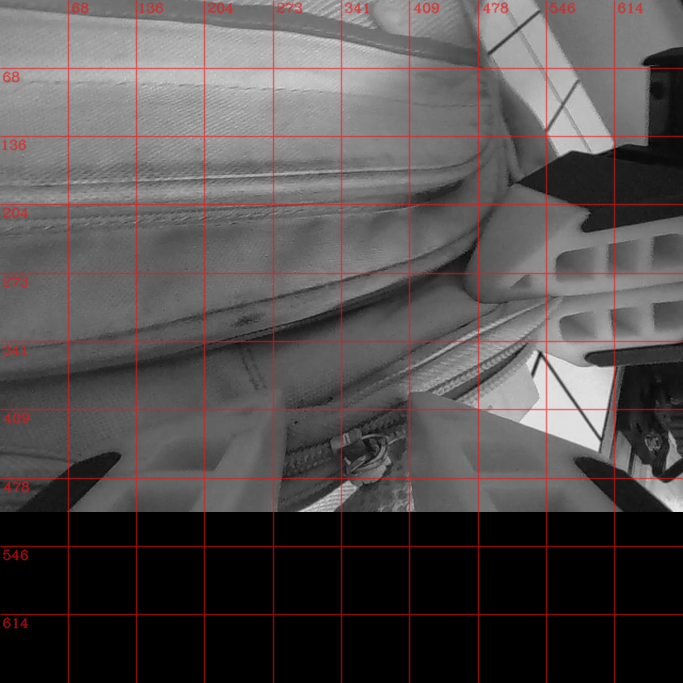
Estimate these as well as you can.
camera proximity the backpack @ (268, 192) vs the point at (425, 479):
the point at (425, 479)
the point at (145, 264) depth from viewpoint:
9.6 cm
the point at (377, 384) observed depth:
10.2 cm
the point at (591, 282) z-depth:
11.8 cm
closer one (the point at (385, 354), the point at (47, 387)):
the point at (47, 387)
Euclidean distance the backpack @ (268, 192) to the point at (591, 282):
9.3 cm
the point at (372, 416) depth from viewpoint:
9.9 cm
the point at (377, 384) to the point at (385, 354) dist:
1.0 cm
